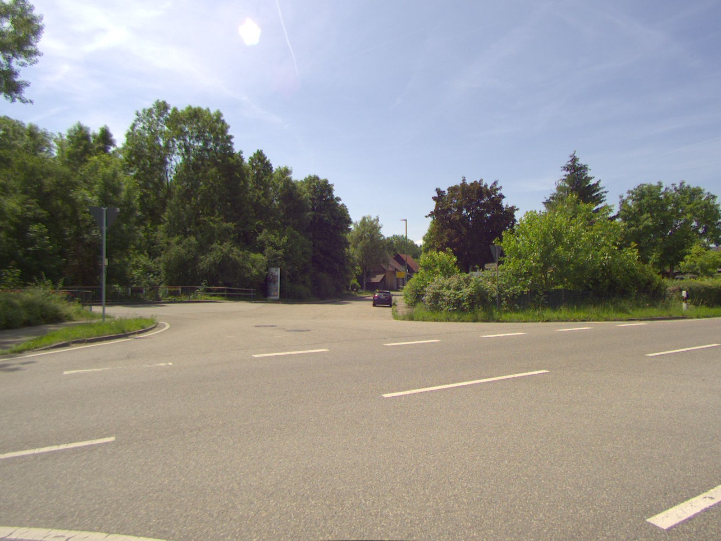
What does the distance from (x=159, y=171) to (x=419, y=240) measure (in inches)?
1814

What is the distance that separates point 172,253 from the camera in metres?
35.9

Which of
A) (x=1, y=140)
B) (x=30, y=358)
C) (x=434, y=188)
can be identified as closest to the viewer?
(x=30, y=358)

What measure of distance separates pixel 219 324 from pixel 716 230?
68066 millimetres

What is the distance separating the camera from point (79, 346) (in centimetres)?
917

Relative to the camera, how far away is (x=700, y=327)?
1185 centimetres

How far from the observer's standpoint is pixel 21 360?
7.65m

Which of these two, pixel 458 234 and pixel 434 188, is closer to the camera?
pixel 458 234

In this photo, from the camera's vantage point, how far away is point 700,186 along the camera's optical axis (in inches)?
2427

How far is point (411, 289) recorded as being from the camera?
33655mm

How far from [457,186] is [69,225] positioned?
3543 cm

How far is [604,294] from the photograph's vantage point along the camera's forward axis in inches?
795

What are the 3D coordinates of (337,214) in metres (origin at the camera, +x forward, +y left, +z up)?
(62.11, 3.17, 7.53)

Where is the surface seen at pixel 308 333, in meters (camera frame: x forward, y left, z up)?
(11.40, 1.34, -1.55)

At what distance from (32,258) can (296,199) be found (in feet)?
89.1

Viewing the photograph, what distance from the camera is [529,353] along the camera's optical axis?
8.25 m

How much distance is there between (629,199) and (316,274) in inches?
1968

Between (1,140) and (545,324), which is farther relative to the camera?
(1,140)

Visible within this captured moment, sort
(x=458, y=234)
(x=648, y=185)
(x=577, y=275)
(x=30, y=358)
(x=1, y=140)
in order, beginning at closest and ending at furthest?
1. (x=30, y=358)
2. (x=1, y=140)
3. (x=577, y=275)
4. (x=458, y=234)
5. (x=648, y=185)

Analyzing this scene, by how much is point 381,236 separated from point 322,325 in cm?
6527

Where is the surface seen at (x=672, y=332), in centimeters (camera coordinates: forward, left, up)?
(1112, -793, -151)

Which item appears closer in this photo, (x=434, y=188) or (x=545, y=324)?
(x=545, y=324)

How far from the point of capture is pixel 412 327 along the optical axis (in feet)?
42.0
